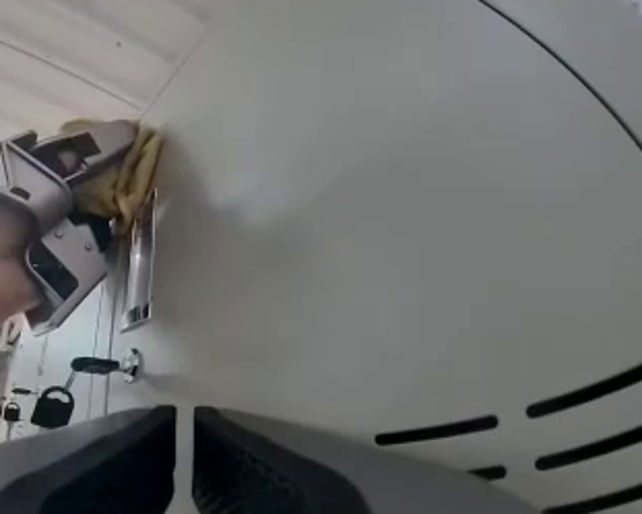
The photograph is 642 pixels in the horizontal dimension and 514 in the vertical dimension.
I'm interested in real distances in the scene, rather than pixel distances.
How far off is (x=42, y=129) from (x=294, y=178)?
5.711 ft

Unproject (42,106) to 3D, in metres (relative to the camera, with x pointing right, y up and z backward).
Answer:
(-1.233, 0.760, -0.974)

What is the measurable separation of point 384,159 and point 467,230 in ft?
0.115

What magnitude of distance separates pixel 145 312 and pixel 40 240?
3.19 inches

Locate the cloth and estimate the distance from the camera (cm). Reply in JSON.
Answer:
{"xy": [135, 166], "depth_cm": 21.7}

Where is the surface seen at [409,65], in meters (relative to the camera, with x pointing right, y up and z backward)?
(0.035, 0.066, -0.107)

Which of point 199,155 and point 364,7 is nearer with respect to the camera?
point 364,7

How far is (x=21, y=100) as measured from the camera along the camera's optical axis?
35.11 inches

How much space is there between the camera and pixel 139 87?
1.143 m

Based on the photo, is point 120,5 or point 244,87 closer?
point 244,87

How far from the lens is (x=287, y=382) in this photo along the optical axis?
98 mm

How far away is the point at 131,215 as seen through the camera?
217 millimetres

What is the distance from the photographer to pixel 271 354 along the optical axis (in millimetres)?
106

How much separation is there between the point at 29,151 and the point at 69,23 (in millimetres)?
1318

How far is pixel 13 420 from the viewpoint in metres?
0.230

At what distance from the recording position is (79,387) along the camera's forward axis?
192mm

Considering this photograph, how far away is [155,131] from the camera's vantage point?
227 mm

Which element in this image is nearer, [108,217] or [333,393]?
[333,393]
